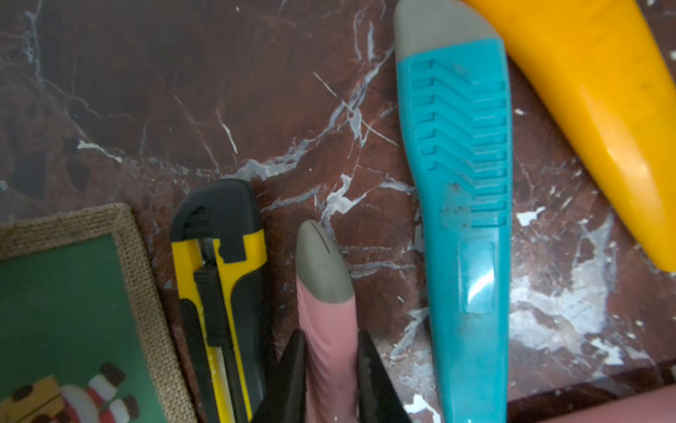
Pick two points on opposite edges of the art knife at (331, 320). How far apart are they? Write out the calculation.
Physical size ≈ 2.2 cm
Opposite edges: (299, 323), (356, 319)
Size in the image = √((356 - 299)² + (323 - 319)²) = 57 px
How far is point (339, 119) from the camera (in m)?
0.10
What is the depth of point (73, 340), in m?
0.11
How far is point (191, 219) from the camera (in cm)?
9.3
